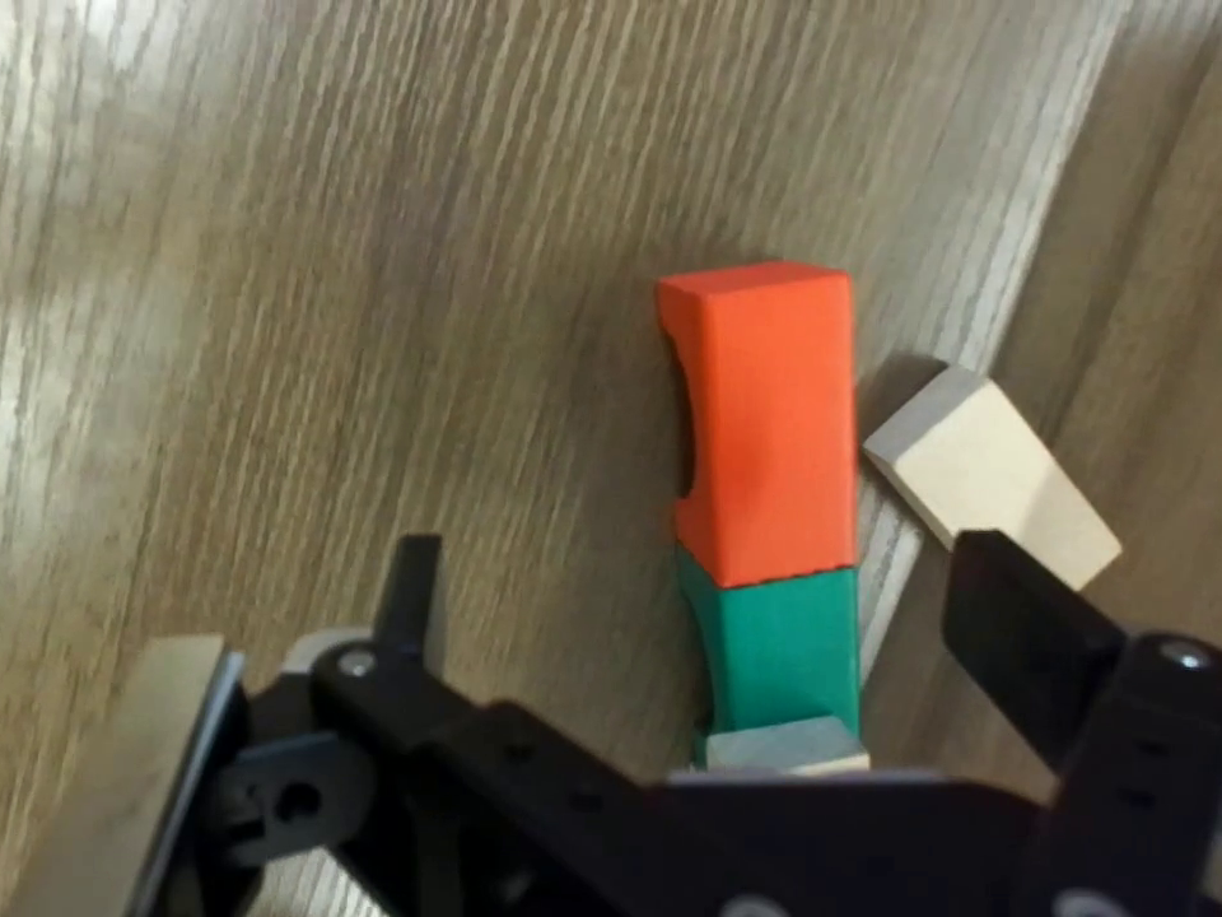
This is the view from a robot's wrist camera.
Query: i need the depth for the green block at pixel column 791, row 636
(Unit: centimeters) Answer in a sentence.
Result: The green block at pixel column 791, row 636 lies at roughly 19.5 centimeters from the camera.
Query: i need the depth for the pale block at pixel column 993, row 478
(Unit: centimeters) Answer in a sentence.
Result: The pale block at pixel column 993, row 478 lies at roughly 21.0 centimeters from the camera.
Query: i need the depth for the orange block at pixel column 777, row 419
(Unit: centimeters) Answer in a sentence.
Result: The orange block at pixel column 777, row 419 lies at roughly 18.1 centimeters from the camera.
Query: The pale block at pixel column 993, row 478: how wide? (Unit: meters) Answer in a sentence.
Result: The width across the pale block at pixel column 993, row 478 works out to 0.031 meters.
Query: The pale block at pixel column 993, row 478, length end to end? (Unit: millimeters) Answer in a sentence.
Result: The longest measurement of the pale block at pixel column 993, row 478 is around 64 millimeters.
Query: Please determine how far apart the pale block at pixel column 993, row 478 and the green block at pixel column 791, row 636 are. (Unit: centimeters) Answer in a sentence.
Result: Measured in 3D, the distance from the pale block at pixel column 993, row 478 to the green block at pixel column 791, row 636 is 6.1 centimeters.
